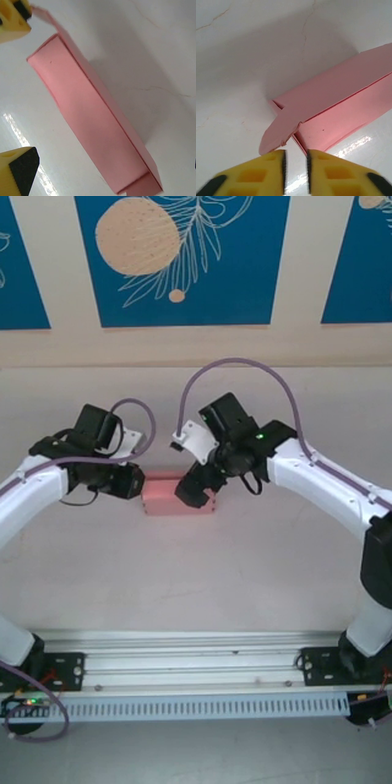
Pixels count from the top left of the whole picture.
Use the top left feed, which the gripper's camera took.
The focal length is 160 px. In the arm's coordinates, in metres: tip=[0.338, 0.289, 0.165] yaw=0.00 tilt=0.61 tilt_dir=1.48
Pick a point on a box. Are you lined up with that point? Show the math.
Box: pixel (90, 118)
Spot straight below the gripper: (113, 144)
Error right in the picture ≈ -0.019 m
Error up in the picture ≈ 0.022 m
Picture right, in the arm's axes = (cos(yaw), sin(yaw)) = (cos(0.00), sin(0.00)) = (1.000, 0.000)
Picture up, in the arm's axes = (-sin(yaw), cos(yaw)) = (0.000, 1.000)
Move = error right · picture right + error up · picture up = -0.019 · (1.000, 0.000) + 0.022 · (0.000, 1.000) = (-0.019, 0.022) m
New position = tip + move = (0.338, 0.289) + (-0.019, 0.022) = (0.319, 0.311) m
Length of the move = √((-0.019)² + 0.022²) = 0.029 m
Lined up (within 0.02 m)? 0.029 ≥ 0.02, so no
